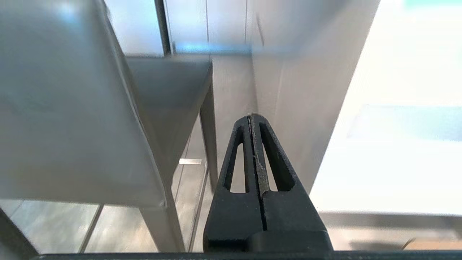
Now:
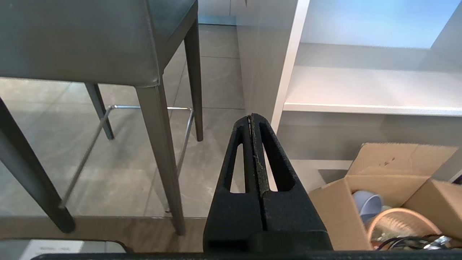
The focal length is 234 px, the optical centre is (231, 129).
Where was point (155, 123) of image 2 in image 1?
[163, 235]
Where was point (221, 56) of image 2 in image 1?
[237, 89]
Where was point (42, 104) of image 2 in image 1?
hidden
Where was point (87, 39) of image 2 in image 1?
[78, 172]
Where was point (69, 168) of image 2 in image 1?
[78, 228]
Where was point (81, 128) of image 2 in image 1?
hidden
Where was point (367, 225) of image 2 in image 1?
out of view
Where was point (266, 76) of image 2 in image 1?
[291, 155]
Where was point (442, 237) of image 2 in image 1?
out of view
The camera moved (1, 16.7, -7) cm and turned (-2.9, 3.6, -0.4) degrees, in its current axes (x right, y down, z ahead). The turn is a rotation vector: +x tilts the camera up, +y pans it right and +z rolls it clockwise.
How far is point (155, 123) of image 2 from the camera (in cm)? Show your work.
Match in image 1: (163, 235)
Lens distortion: small
With the camera's turn undone = (163, 235) rotated by (2.9, -3.6, 0.4) degrees = (148, 222)
Shift in y = 222 - 123 = 99 px
Pixels from centre = 222 - 129 = 93 px
Depth = (focal length * move down - pixels from centre * move ahead) / shift = (234 * 16.7 - 93 * (-7)) / 99 = (3907.8 - (-651)) / 99 = 4558.8 / 99 = 46.0 cm
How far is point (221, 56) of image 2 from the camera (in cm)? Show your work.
Match in image 1: (237, 89)
Lens distortion: small
With the camera's turn undone = (237, 89) rotated by (2.9, -3.6, 0.4) degrees = (223, 77)
Shift in y = 77 - 56 = 21 px
Pixels from centre = 77 - 129 = -52 px
Depth = (focal length * move down - pixels from centre * move ahead) / shift = (234 * 16.7 - (-52) * (-7)) / 21 = (3907.8 - 364) / 21 = 3543.8 / 21 = 168.8 cm
